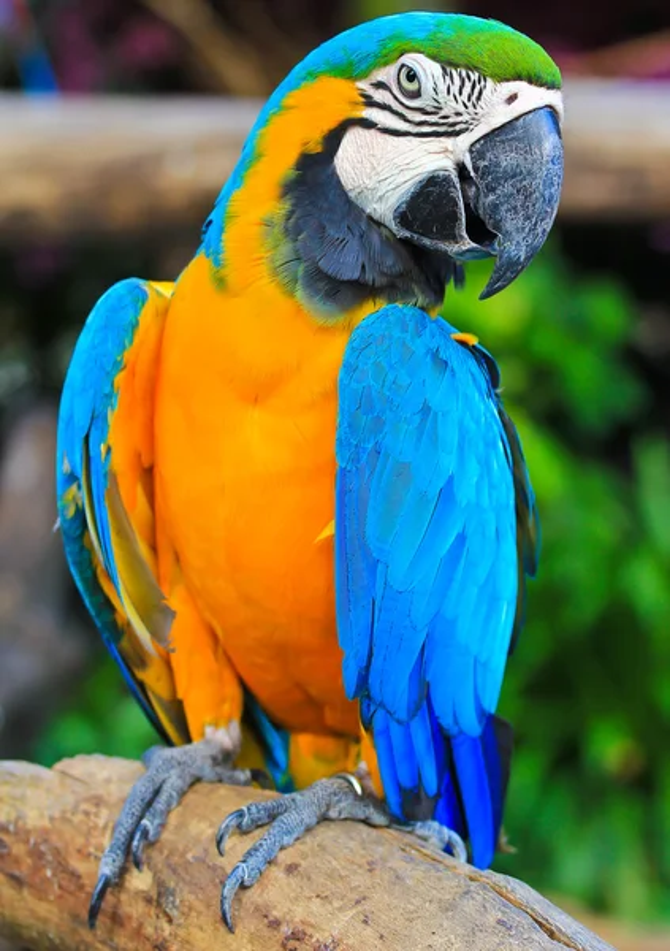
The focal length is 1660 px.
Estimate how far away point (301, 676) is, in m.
0.748
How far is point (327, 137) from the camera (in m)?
0.679
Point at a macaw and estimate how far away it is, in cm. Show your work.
Pixel: (323, 450)
Opposite edges: (228, 926), (406, 13)
Size in pixels = sqrt((406 - 228)^2 + (926 - 13)^2) = 930 px
Real size: about 39.0 cm
Depth = focal length * real size / size in pixels = 1660 * 39.0 / 930 = 69.6 cm
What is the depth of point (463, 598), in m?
0.701
